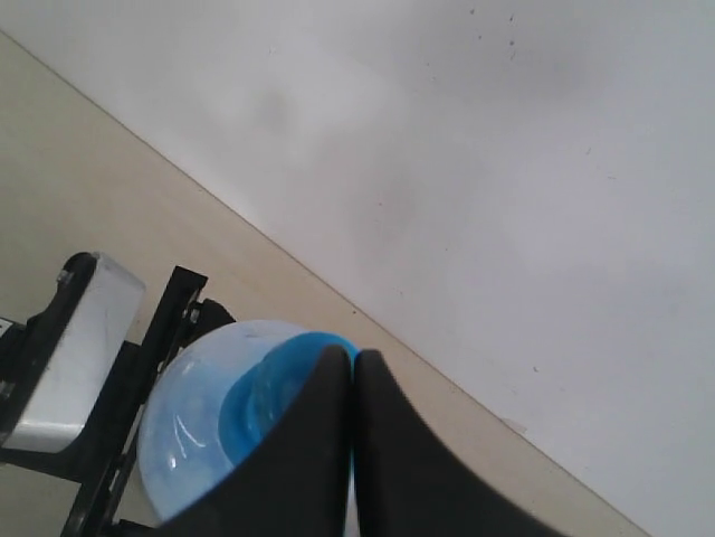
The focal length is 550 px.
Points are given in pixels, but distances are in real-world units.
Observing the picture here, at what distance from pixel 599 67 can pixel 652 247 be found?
0.116 m

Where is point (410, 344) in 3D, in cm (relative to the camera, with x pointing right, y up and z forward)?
(4.6, -8.3, 46.3)

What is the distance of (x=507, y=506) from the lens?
0.066 m

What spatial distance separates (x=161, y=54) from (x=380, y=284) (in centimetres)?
33.2

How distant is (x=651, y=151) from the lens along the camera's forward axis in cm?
31.4

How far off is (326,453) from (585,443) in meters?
0.416

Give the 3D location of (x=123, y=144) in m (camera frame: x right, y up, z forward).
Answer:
(-0.234, 0.101, 0.559)

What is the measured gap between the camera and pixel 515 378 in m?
0.463

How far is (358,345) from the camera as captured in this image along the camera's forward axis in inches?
17.72

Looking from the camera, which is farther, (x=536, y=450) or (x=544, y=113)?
(x=536, y=450)

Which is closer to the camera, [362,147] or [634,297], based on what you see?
[634,297]

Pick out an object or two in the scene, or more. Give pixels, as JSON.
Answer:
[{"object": "blue collar", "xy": [258, 408]}]

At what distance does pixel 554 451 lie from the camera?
42.0 cm

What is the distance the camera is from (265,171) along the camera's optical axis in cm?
55.9

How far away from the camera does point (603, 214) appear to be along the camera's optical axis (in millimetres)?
352

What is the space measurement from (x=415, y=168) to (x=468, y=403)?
18.9 centimetres

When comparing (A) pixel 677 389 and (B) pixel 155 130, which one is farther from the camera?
(B) pixel 155 130

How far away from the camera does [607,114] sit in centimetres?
32.0
